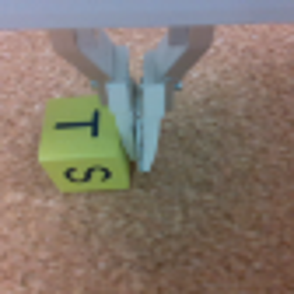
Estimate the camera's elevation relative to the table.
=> 168 mm
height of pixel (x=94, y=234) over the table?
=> 0 mm
